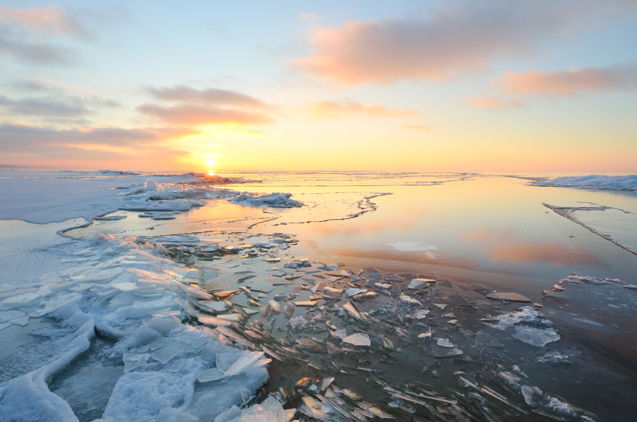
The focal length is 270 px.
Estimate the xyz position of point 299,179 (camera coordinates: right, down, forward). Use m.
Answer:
(-3.41, -5.58, 47.22)

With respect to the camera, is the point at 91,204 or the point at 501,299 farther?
the point at 91,204

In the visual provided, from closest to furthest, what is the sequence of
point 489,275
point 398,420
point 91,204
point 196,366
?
point 398,420, point 196,366, point 489,275, point 91,204

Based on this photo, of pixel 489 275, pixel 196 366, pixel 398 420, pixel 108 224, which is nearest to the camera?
pixel 398 420

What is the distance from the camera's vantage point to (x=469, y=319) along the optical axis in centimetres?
382

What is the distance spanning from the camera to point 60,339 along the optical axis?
303 cm

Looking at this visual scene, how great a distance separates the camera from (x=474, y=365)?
290 cm

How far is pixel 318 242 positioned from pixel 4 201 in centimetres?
1709

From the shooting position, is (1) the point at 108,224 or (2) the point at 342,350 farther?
(1) the point at 108,224

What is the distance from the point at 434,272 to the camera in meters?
5.55

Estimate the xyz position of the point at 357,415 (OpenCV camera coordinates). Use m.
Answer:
(0.34, 1.75, 2.27)

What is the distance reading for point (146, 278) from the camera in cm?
448

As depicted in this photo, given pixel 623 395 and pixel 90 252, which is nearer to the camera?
pixel 623 395

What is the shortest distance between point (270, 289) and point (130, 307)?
2.09m

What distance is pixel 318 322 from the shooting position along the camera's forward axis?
148 inches

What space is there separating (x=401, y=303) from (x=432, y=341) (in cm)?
97

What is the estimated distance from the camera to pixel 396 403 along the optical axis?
2398 millimetres

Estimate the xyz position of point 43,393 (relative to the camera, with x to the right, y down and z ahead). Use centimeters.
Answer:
(-232, 154, 224)

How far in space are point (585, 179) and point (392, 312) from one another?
4960 centimetres

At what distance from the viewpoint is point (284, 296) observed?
4.55 m

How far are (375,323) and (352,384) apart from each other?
122 centimetres

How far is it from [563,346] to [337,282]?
3227mm

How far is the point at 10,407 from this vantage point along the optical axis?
2.12 m
